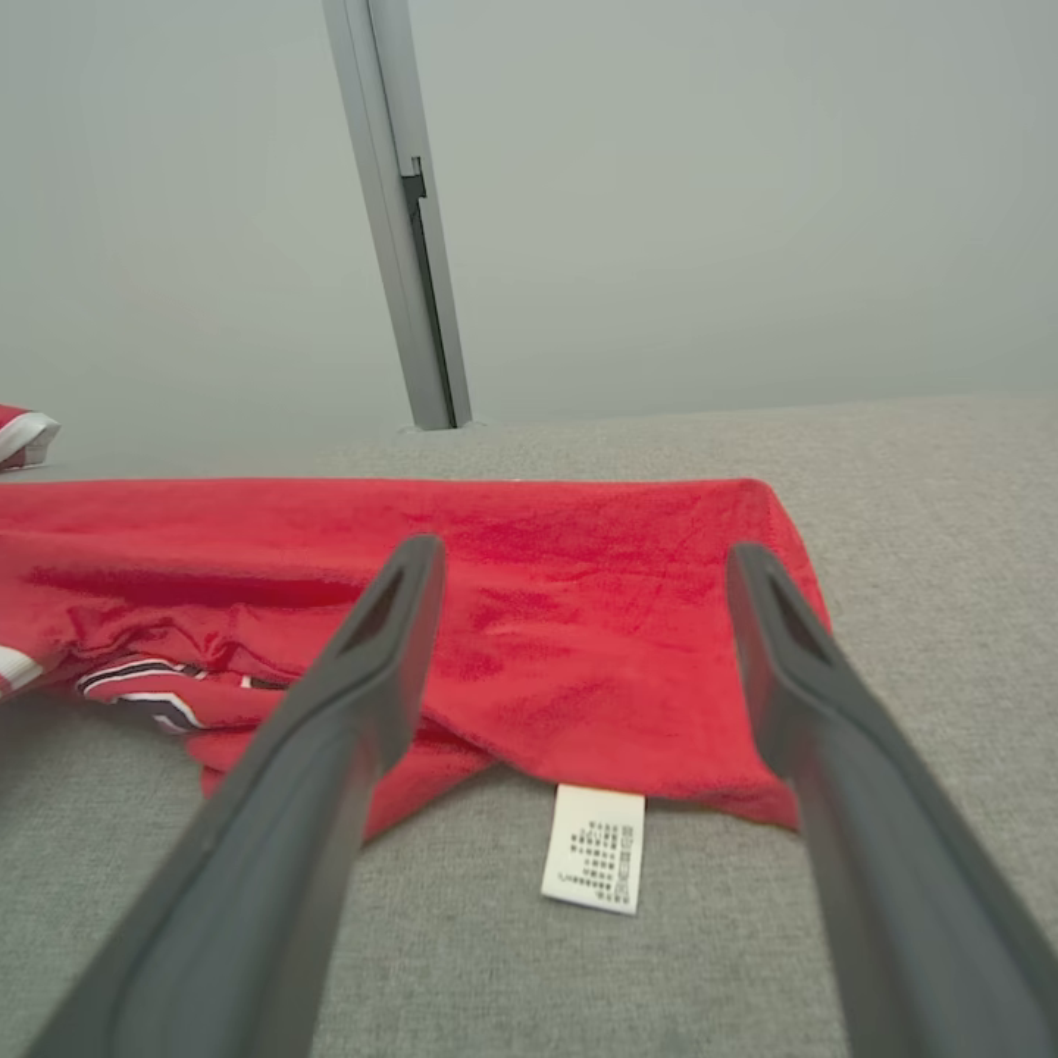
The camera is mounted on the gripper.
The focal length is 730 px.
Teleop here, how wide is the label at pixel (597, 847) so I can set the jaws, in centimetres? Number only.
2.5
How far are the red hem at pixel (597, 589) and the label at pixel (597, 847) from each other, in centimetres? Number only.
9.0
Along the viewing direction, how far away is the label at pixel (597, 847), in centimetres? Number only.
19.5
